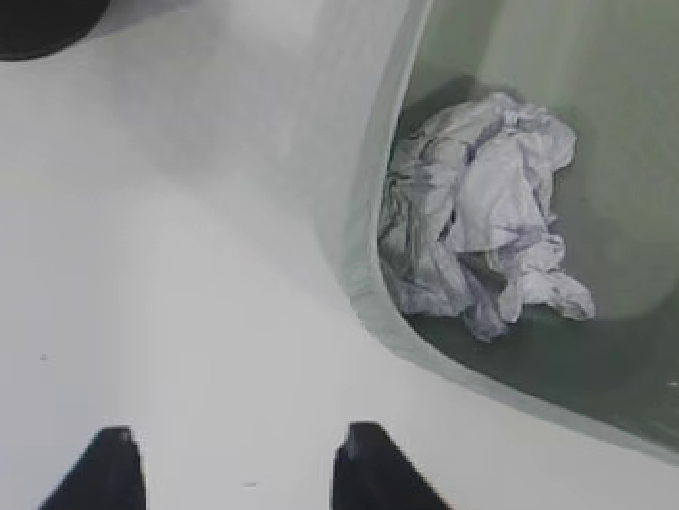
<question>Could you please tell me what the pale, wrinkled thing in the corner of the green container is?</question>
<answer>It looks like a crumpled piece of paper or tissue.</answer>
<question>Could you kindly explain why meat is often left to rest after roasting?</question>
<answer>Resting lets the juices settle back through the meat, so less is lost when it is carved.</answer>
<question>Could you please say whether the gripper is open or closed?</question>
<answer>It is open.</answer>
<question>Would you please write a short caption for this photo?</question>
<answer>A robot gripper hovers over a white surface beside a green container holding something pale and crumpled.</answer>
<question>At what distance from the camera does point (156, 412) appear? Use meters.</question>
<answer>0.315</answer>
<question>Distance of point (476, 278) relative to the waste paper at (481, 208)? Use meters.</question>
<answer>0.027</answer>
<question>please estimate depth for the waste paper at (481, 208)
Use meters.</question>
<answer>0.295</answer>
